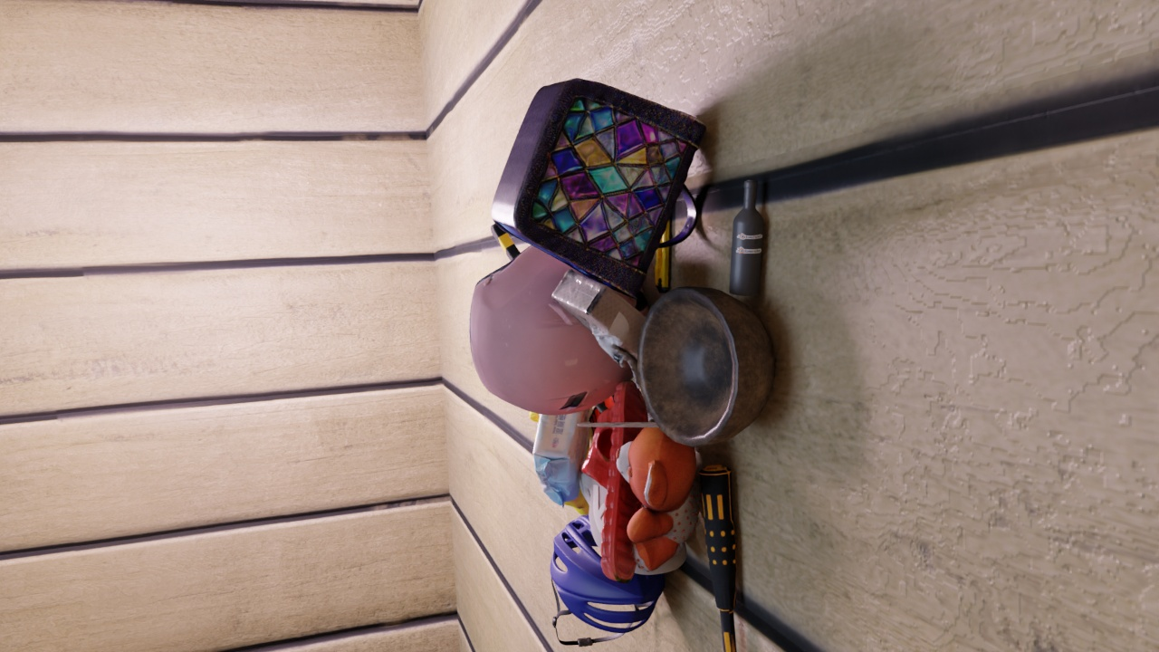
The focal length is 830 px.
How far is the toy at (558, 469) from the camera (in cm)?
135.5
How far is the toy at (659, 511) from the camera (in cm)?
95.6
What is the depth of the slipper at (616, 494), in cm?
100.9
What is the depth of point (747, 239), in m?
0.81
